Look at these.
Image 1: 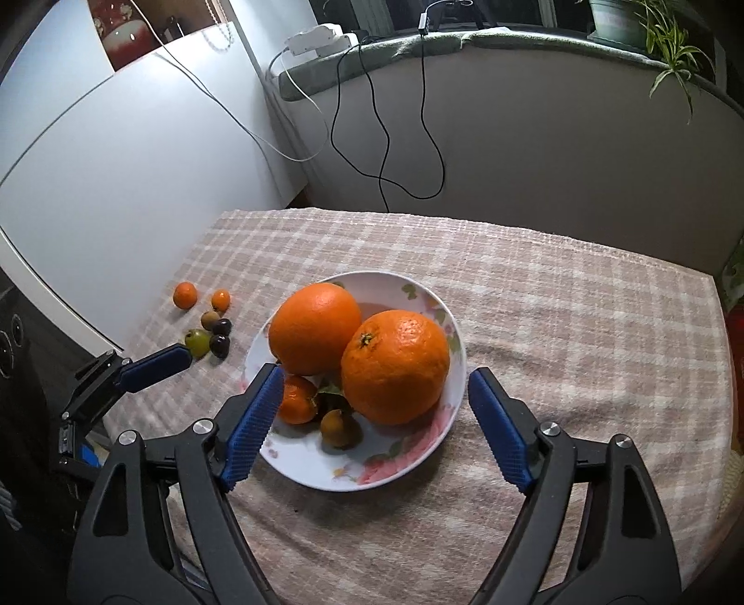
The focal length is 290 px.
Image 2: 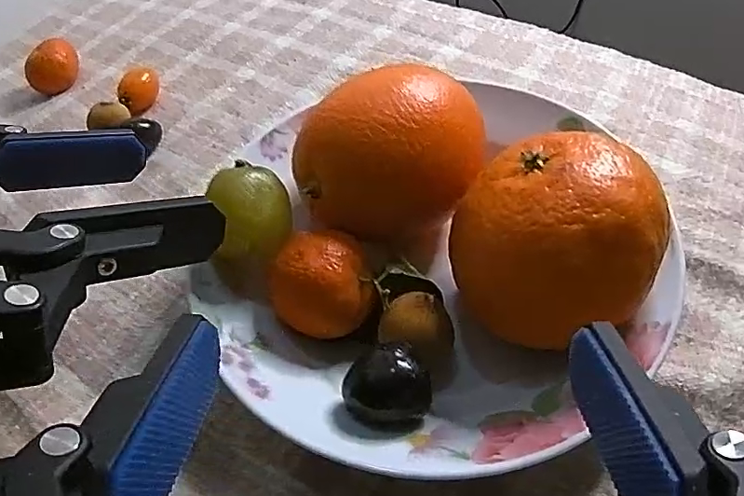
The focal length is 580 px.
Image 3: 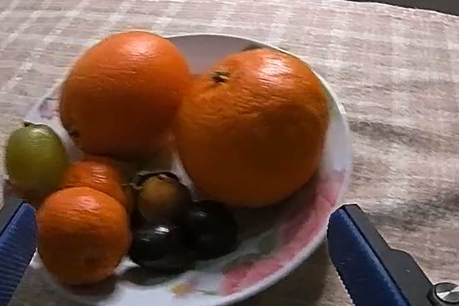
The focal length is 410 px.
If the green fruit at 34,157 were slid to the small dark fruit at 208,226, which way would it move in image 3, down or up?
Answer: Down
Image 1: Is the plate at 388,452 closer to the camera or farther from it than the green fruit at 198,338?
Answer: Closer
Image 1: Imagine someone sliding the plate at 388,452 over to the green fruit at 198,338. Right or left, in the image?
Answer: Left
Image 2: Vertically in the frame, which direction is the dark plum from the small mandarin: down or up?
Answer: Down
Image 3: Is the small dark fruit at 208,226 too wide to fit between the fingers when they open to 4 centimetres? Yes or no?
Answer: No
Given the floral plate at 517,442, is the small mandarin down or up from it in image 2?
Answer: Up
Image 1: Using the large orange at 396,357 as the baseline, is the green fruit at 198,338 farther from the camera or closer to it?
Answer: Farther
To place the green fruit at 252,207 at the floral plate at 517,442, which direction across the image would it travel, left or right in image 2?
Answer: Right
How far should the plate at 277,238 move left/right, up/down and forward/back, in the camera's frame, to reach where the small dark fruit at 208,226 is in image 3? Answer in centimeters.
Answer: Left 2.9 centimetres, up 0.3 centimetres, forward 0.9 centimetres
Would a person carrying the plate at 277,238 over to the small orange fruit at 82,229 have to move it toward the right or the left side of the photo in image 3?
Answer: Left
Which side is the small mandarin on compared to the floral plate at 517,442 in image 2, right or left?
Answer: Left
